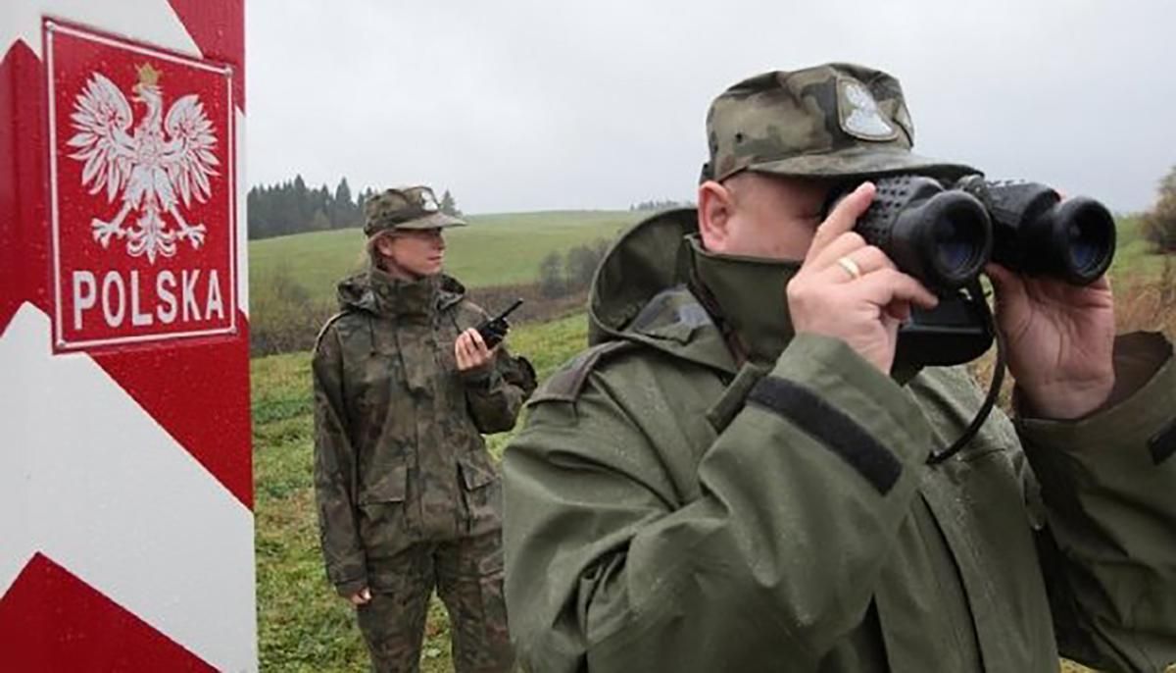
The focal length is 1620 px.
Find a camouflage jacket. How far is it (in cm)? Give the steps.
Pixel: (404, 424)
Edge pixels: (387, 584), (422, 281)
Span in the image = √((422 − 387)² + (584 − 281)²) = 305 px
Physical span ≈ 70.7 cm
Depth = focal length × physical span / span in the image = 1620 × 70.7 / 305 = 375.5 cm
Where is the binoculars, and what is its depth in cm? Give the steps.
Pixel: (972, 241)
Edge pixels: (898, 265), (1113, 223)
Span in the image = √((1113 − 898)² + (265 − 223)²) = 219 px
Physical span ≈ 20.6 cm
Depth = focal length × physical span / span in the image = 1620 × 20.6 / 219 = 152.4 cm
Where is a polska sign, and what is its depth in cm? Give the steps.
Pixel: (139, 192)
Edge pixels: (122, 39), (153, 340)
Span in the image = √((153 − 122)² + (340 − 39)²) = 303 px
Physical span ≈ 28.4 cm
Depth = focal length × physical span / span in the image = 1620 × 28.4 / 303 = 151.8 cm
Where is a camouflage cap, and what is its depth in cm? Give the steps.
Pixel: (817, 128)
Edge pixels: (707, 123), (977, 172)
Span in the image = √((977 − 707)² + (172 − 123)²) = 274 px
Physical span ≈ 26.7 cm
Depth = focal length × physical span / span in the image = 1620 × 26.7 / 274 = 157.9 cm
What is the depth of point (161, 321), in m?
1.557
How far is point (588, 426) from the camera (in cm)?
156.5
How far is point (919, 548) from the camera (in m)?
1.591
